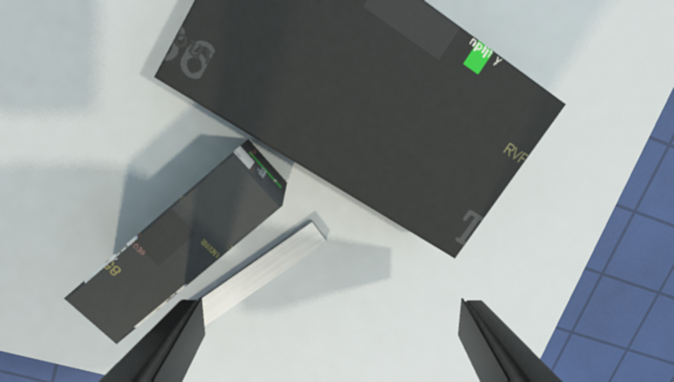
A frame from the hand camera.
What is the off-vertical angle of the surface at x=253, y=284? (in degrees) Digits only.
90
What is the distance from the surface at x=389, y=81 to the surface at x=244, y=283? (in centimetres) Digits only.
9.0
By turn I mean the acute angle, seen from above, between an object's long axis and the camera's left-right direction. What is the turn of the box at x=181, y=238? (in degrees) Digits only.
40
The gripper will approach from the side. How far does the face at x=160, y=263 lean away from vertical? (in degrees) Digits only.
90
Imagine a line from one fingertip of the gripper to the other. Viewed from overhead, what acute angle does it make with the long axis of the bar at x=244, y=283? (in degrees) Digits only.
35
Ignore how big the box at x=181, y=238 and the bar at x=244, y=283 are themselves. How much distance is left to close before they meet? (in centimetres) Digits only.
1.1
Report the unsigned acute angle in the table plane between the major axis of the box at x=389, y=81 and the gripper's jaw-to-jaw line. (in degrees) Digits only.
32
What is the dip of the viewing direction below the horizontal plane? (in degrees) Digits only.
76
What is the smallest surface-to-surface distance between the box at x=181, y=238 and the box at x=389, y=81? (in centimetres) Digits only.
0.5
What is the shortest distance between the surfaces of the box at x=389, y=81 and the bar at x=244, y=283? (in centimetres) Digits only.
1.9
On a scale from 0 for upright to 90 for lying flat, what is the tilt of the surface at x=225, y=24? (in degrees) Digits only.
90
